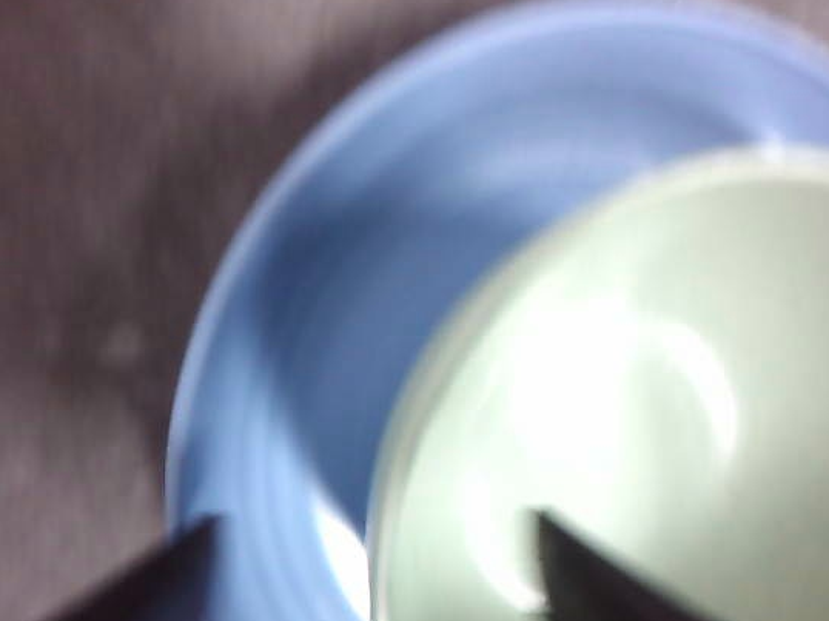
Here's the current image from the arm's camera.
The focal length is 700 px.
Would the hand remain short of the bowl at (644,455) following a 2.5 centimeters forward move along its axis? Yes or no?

yes

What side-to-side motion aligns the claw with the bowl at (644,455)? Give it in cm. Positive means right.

6.7

